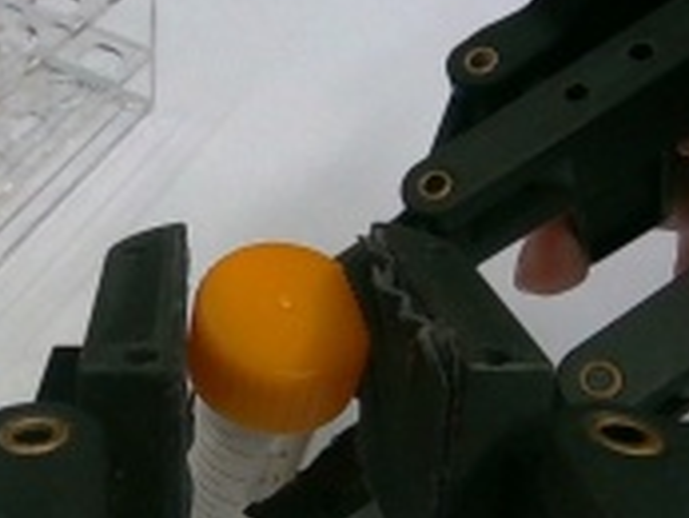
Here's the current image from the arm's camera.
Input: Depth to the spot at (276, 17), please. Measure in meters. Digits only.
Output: 0.414
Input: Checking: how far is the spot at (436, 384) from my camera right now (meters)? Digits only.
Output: 0.075
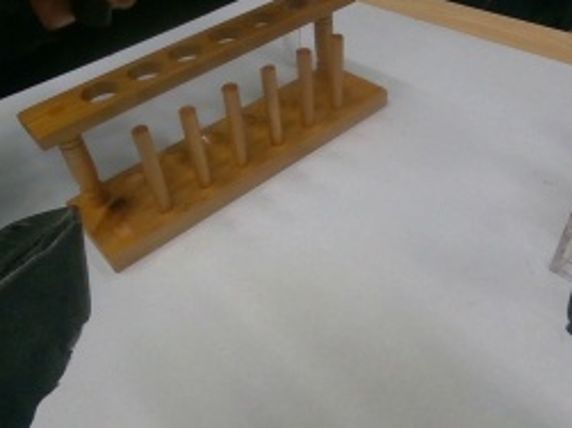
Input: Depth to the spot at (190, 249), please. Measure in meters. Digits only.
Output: 0.302
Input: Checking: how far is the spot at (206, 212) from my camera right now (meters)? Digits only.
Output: 0.316
